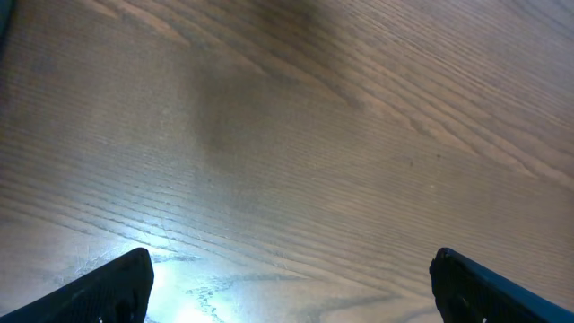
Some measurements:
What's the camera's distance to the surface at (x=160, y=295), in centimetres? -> 25 centimetres
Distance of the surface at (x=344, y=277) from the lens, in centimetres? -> 30 centimetres
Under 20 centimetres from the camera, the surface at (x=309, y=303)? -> no
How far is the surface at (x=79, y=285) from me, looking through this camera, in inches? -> 3 inches
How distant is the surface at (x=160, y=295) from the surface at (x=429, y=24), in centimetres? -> 39 centimetres
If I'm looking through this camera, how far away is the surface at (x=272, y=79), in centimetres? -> 28 centimetres
